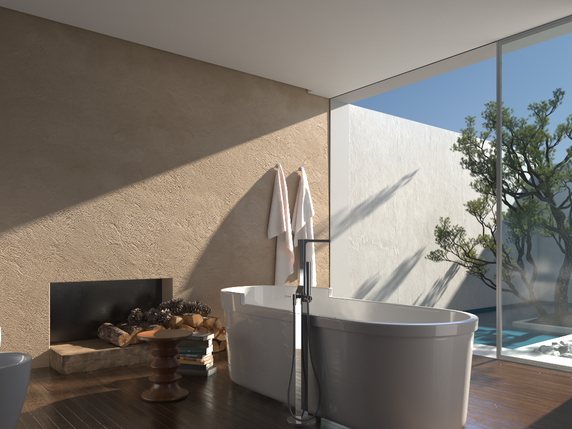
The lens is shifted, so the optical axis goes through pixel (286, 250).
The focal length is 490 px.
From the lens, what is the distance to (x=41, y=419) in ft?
9.80

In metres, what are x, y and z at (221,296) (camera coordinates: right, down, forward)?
(-0.49, 0.36, 3.77)

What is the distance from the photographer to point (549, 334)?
14.1 ft

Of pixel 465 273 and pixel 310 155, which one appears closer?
pixel 310 155

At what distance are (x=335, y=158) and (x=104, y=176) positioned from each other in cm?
306

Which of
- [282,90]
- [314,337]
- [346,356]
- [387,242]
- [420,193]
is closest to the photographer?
[346,356]

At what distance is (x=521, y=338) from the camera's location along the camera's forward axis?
4.49 m

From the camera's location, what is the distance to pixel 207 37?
4.57 meters

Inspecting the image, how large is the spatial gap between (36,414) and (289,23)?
3.60 meters

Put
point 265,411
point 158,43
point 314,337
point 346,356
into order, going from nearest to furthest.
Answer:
point 346,356 → point 314,337 → point 265,411 → point 158,43

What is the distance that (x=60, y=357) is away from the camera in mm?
4066

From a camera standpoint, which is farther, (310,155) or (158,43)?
(310,155)

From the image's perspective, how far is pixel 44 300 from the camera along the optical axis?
169 inches

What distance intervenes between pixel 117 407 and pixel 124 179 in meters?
2.34

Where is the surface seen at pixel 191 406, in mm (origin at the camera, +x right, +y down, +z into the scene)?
(-619, 1021, 3232)

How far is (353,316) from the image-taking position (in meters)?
3.81

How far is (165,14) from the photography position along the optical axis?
4.14 m

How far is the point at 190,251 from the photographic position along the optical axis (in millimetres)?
5186

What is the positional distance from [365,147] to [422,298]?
252cm

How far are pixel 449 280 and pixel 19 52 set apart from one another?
6.71 m

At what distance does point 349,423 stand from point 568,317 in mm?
2510

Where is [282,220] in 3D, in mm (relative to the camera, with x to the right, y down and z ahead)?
(-36, -351, 5778)

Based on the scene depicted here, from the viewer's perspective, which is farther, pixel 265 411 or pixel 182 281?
pixel 182 281
